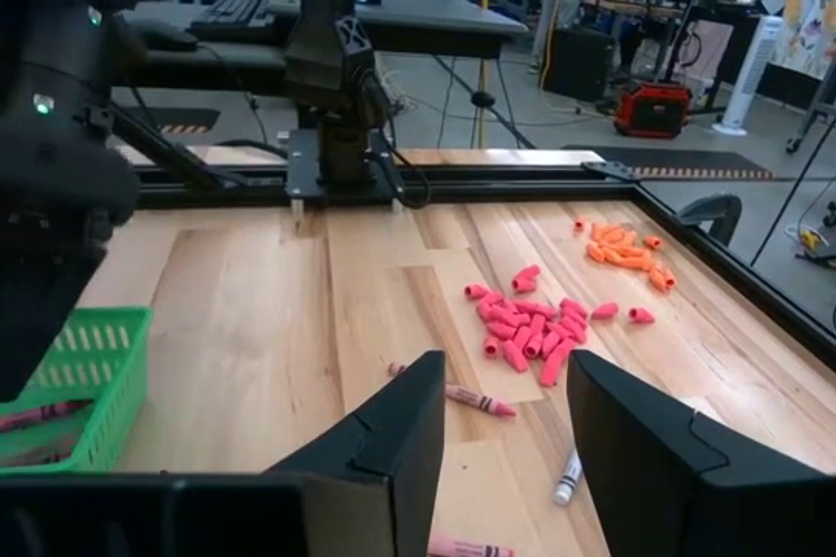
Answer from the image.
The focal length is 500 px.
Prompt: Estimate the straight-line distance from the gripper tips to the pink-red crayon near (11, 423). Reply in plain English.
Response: Something like 32.0 centimeters.

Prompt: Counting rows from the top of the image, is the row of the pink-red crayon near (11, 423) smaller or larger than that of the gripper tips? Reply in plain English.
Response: The row number is larger for the pink-red crayon near (11, 423).

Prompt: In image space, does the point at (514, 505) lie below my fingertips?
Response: Yes.

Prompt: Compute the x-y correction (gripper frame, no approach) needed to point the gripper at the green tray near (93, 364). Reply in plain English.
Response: Move 23.3 centimeters to the left and 9.5 centimeters down.

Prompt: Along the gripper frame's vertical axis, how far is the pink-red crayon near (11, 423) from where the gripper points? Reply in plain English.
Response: It's 11.7 centimeters down.

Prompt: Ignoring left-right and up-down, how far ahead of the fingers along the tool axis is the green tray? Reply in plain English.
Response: 16.3 centimeters forward.

